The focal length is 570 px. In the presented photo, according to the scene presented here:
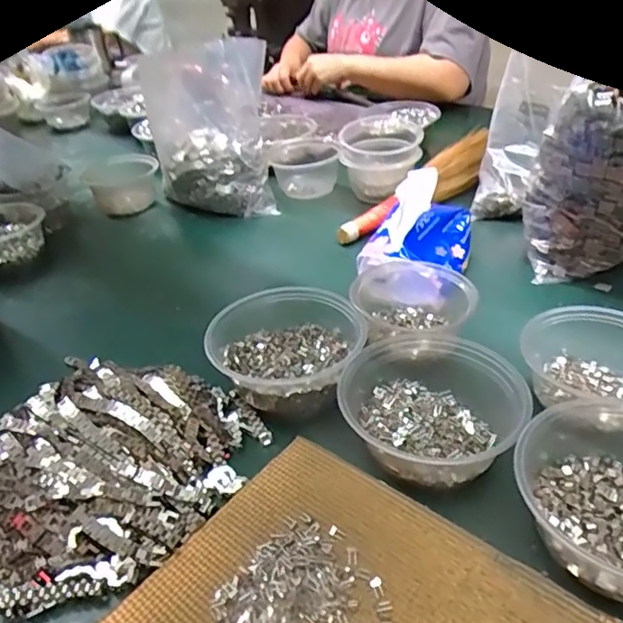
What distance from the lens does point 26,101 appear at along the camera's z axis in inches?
44.31

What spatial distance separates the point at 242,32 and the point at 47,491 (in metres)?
1.381

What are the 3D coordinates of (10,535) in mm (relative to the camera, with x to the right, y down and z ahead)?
(-202, 150, 381)

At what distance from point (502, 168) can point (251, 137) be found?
34.4 centimetres

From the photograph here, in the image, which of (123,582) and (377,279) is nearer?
(123,582)

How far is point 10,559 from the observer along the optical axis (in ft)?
1.221

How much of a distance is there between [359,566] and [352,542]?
0.019 meters

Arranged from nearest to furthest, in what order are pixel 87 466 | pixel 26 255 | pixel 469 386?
pixel 87 466
pixel 469 386
pixel 26 255

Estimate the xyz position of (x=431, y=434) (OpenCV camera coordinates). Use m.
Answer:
(0.090, 0.092, 0.425)

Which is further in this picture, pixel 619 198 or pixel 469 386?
pixel 619 198

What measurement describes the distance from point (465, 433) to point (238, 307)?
8.74 inches

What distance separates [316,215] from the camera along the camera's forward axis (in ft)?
2.677

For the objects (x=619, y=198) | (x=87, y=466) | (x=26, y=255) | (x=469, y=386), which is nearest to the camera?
(x=87, y=466)

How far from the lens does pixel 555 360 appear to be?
49.9cm

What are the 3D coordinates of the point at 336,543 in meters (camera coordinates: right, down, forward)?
(0.016, 0.152, 0.372)

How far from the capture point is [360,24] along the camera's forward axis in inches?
45.71

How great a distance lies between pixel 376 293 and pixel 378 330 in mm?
65

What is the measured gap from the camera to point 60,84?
1146mm

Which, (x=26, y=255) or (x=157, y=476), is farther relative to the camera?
(x=26, y=255)

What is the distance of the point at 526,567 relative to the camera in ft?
1.163

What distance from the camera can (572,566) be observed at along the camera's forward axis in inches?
13.26

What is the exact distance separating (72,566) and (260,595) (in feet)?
0.410

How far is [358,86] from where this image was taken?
1.160 meters
